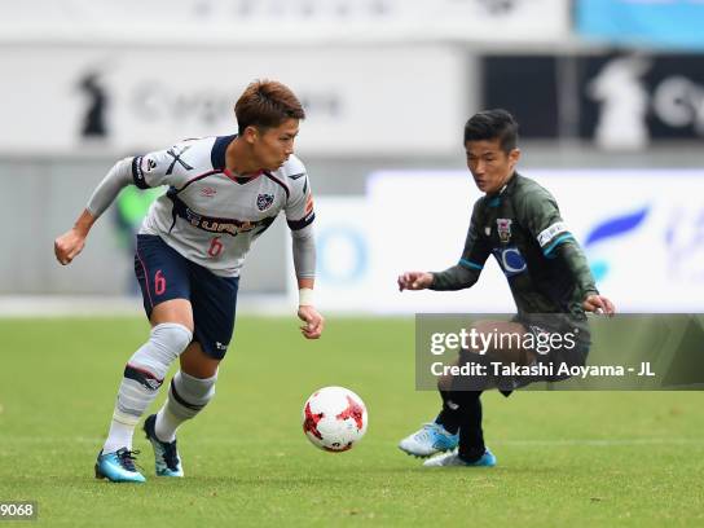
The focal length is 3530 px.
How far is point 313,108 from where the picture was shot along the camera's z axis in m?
63.7

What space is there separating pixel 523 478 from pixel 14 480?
2621mm

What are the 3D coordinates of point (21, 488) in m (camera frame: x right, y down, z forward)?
(-1.61, 1.09, 17.15)

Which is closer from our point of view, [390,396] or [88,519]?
[88,519]

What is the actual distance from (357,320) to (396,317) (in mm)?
1627

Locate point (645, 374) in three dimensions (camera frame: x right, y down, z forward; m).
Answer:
(1.62, 0.61, 19.50)

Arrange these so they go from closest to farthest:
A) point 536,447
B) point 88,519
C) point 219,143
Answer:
point 88,519, point 219,143, point 536,447

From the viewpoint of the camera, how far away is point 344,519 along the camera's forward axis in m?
15.0

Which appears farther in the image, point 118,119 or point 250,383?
point 118,119

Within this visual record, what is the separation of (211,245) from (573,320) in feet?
6.67

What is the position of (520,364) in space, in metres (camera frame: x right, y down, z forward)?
(0.90, 0.54, 18.91)

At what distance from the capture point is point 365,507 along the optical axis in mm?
15703

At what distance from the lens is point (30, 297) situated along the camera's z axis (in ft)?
204

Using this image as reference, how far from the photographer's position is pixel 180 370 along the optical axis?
19170 millimetres

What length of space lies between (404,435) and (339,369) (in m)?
10.1

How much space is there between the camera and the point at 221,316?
18.5m

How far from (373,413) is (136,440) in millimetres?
4086

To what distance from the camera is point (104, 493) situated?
54.3 ft

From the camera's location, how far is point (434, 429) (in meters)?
19.5

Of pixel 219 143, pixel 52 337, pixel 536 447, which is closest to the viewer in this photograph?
pixel 219 143

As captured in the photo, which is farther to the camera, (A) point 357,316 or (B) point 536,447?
(A) point 357,316

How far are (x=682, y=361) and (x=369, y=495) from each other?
11.1 ft

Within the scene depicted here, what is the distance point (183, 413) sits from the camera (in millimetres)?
18951
